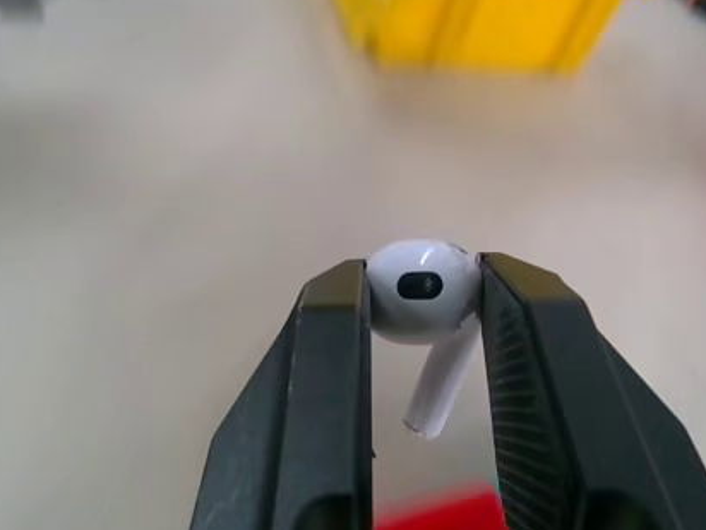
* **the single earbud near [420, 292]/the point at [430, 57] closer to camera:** single earbud near [420, 292]
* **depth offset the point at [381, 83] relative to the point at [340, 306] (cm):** 31
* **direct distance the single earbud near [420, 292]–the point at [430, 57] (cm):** 34
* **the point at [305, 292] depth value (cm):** 8
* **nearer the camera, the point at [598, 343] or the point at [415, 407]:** point at [598, 343]
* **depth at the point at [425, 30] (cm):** 39
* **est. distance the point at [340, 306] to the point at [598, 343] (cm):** 3
